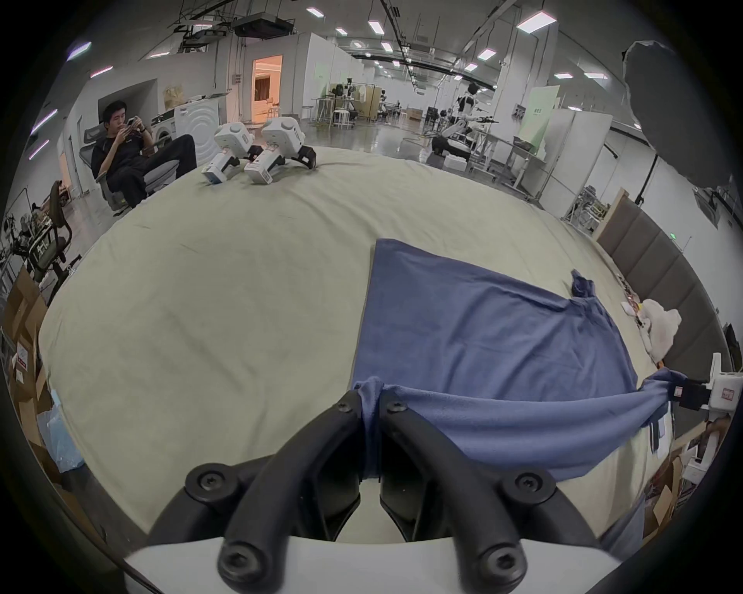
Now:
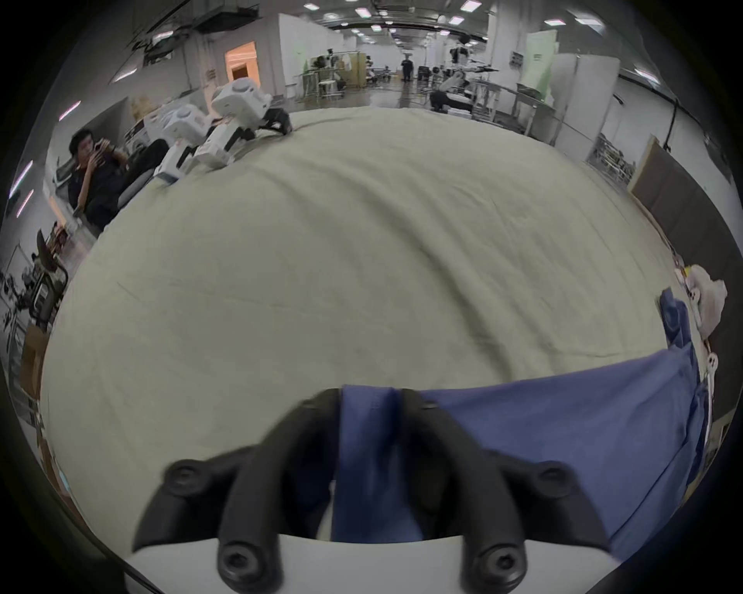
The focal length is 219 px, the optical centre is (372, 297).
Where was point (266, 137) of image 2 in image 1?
[296, 167]
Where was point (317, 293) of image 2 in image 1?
[342, 276]
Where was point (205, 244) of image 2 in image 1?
[261, 238]
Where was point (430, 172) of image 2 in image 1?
[412, 219]
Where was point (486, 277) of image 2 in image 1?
[434, 282]
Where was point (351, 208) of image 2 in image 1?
[361, 236]
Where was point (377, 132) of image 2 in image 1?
[380, 182]
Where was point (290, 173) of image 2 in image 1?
[319, 204]
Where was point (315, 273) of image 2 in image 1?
[341, 266]
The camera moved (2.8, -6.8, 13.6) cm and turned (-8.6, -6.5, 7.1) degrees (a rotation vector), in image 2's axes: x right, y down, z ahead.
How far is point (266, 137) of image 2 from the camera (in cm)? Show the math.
Same point in image 1: (296, 167)
Lens distortion: too large to triangulate
Depth by eye ≈ 41.7 cm
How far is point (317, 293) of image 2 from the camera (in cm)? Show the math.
Same point in image 1: (342, 276)
Lens distortion: small
With the camera's turn undone = (342, 276) rotated by (8.6, 6.5, -7.1) degrees = (362, 245)
Shift in y = 245 - 293 = -48 px
Pixels from centre = 245 - 297 = -52 px
Depth = (focal length · move down - pixels from centre · move ahead) / shift = (219 · (-6.8) - (-52) · 13.6) / (-48) = (-1489.2 - (-707.2)) / (-48) = -782 / (-48) = 16.3 cm
